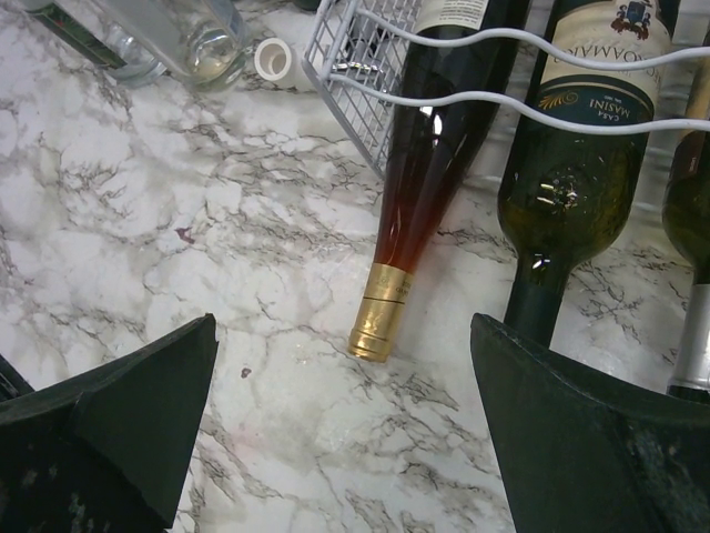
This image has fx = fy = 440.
Q1. From the wrist camera's view, if the gripper slides right, is it moving toward or away from the dark green bottle at pixel [566, 194]?
A1. toward

Q2. Reading across the image the way English is read, which one comes later, the dark green bottle at pixel [566, 194] or the gold cap at pixel [388, 285]?
A2. the dark green bottle

